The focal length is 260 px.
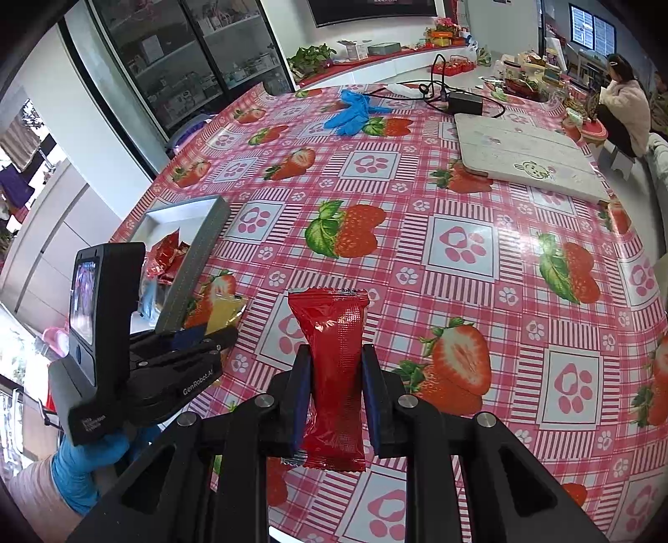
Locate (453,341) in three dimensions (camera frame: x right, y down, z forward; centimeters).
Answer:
(9.3, 4.4, 18.7)

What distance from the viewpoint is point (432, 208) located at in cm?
25.6

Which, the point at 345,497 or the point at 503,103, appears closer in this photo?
the point at 345,497

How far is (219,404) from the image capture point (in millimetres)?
203

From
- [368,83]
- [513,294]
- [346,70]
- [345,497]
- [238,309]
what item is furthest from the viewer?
[368,83]

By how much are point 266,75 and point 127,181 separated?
44.93 inches

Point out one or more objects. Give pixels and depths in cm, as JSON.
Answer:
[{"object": "red snack packet", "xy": [334, 376], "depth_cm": 11.0}, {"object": "white board", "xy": [522, 157], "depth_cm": 25.7}]

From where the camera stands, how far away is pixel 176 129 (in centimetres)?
113.6

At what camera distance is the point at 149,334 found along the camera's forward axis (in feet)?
0.62

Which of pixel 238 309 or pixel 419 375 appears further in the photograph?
pixel 238 309

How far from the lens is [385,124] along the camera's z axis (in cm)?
37.3

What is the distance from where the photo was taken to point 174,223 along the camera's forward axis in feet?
1.20

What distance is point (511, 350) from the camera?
0.17 m

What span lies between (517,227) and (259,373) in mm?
296

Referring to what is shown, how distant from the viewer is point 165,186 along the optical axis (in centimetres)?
41.1

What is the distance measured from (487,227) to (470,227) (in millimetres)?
20

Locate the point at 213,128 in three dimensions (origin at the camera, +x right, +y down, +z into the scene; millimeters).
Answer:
(-289, -370, 475)

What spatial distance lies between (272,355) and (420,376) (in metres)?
0.13
